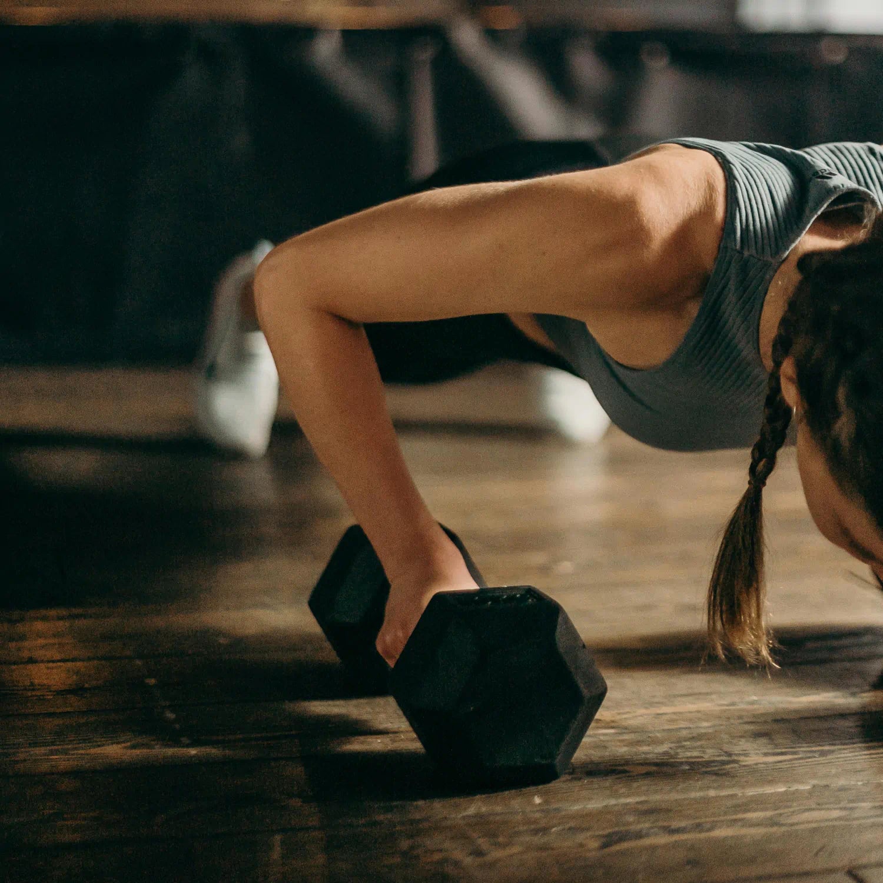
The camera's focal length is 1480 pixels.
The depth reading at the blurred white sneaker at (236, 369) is 65.5 inches.
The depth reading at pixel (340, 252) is 38.0 inches.
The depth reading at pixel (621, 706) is 41.2 inches.
